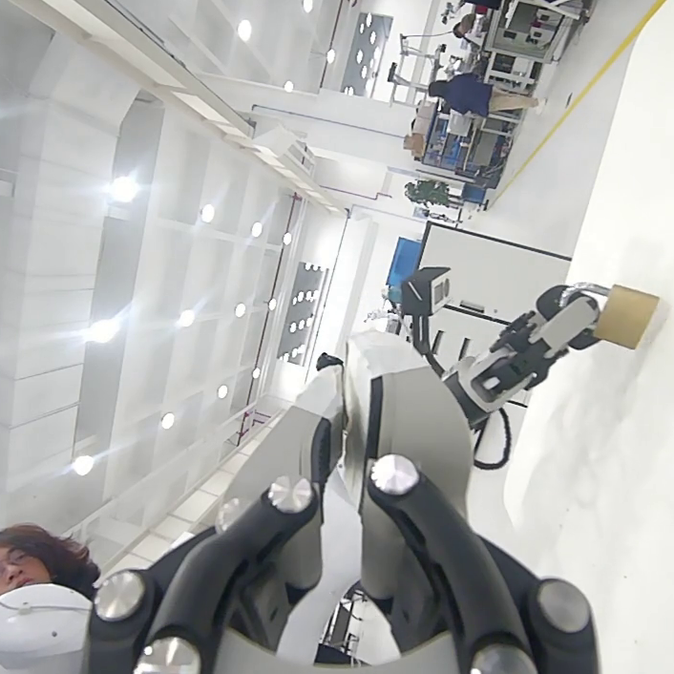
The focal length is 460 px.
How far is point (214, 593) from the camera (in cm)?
6.9
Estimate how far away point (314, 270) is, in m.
6.109
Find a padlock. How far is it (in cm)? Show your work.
Location: (632, 316)
Edges: (618, 344), (635, 290)
Size in pixels = √((635 - 618)² + (344 - 290)²) = 57 px
True size ≈ 4.1 cm
Depth = focal length × true size / size in pixels = 460 × 4.1 / 57 = 33.1 cm
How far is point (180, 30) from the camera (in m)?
3.659
